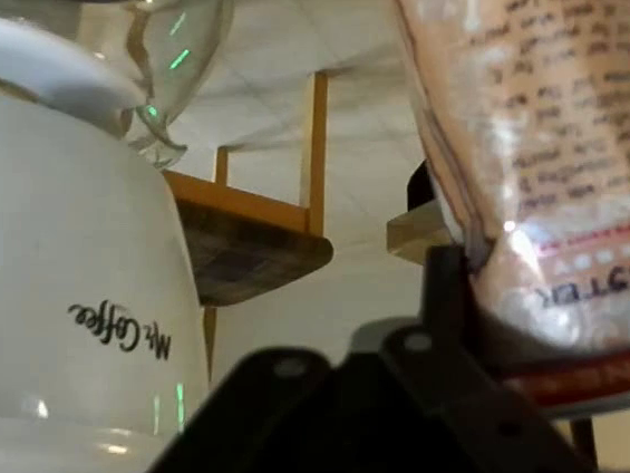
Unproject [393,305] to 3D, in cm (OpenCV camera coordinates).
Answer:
(27.1, 23.5, 281.2)

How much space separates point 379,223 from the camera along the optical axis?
2.622 m

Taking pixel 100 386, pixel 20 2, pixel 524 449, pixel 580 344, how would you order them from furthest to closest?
pixel 20 2 > pixel 100 386 > pixel 580 344 > pixel 524 449

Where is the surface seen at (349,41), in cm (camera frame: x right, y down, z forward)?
(7.7, -42.8, 179.0)

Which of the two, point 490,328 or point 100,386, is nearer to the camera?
point 490,328

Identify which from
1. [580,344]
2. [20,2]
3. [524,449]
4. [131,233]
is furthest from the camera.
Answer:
[20,2]

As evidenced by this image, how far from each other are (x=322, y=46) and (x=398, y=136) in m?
0.420

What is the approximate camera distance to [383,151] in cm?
221.6

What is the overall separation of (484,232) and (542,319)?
19mm

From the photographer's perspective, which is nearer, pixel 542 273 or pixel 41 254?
pixel 542 273

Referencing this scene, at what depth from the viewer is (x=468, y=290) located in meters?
0.146

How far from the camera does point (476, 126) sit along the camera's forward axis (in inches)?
5.56

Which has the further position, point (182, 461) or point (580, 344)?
point (580, 344)

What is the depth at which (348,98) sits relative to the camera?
198.6cm

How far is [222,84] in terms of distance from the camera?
6.439 feet

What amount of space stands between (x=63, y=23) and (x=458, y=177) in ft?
0.613

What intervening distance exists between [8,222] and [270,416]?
116 millimetres

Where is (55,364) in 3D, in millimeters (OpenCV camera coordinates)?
(-55, 27, 191)

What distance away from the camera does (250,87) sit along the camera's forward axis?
196.5 cm

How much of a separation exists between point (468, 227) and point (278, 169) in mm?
2175

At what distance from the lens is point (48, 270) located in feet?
0.658

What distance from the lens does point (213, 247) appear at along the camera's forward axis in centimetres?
162.1

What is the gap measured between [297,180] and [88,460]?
2.181 meters
